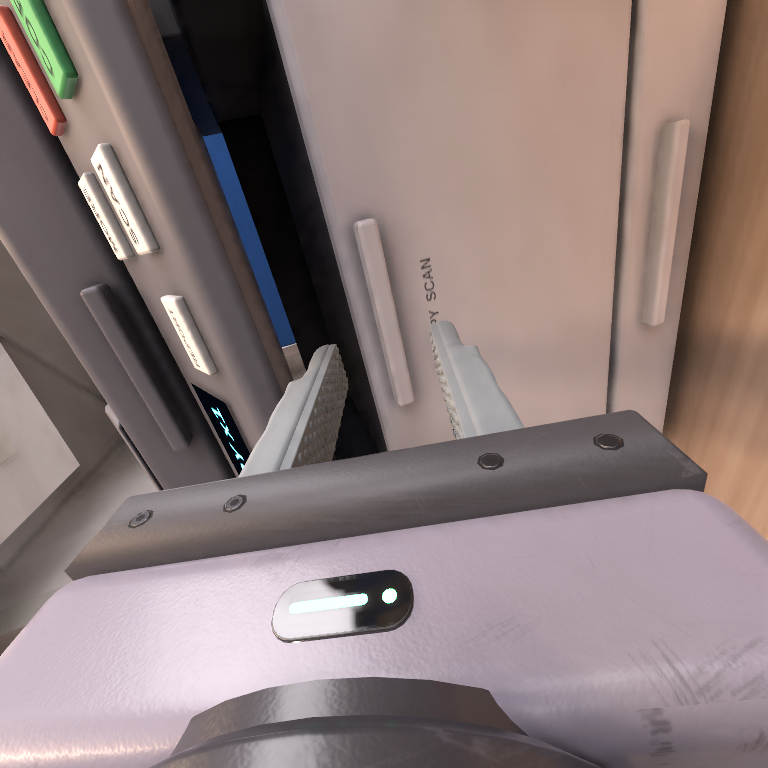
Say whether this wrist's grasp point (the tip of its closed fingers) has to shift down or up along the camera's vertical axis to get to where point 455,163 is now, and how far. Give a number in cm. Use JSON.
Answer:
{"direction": "up", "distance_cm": 11.4}

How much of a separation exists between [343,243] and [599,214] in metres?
0.18

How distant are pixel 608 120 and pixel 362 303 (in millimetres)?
193

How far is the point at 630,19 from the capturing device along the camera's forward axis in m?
0.21

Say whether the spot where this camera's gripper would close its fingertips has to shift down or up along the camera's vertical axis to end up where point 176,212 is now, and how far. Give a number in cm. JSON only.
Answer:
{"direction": "up", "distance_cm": 5.1}

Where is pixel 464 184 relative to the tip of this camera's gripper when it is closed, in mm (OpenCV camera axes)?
(46, -105, 34)

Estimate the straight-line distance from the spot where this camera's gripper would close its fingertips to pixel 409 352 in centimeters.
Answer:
6.8

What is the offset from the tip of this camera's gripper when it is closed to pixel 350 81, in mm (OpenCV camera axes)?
(-18, -137, -1)

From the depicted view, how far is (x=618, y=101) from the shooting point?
228 mm

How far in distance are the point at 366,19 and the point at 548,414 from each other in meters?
0.28

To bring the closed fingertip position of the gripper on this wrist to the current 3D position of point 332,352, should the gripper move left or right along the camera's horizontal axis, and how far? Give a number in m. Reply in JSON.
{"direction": "left", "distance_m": 0.026}

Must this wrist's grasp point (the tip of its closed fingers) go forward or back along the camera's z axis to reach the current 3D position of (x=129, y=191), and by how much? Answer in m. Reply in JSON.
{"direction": "back", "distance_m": 0.038}

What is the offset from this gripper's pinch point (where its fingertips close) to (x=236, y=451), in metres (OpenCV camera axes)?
(-0.099, 0.059, 0.057)

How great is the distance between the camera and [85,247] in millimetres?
219

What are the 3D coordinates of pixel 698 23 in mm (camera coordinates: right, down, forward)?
(192, -220, 225)

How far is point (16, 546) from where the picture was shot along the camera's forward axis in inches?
101.47

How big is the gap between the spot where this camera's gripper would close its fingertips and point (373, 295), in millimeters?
51

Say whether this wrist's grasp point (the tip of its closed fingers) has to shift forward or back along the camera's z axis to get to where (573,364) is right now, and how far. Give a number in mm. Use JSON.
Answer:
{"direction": "forward", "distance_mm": 115}

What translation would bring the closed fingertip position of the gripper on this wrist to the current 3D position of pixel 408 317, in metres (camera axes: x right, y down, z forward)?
(0.014, -0.029, 0.056)

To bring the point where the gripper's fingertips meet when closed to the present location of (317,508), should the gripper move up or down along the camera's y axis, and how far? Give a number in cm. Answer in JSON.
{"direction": "down", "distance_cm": 3.7}
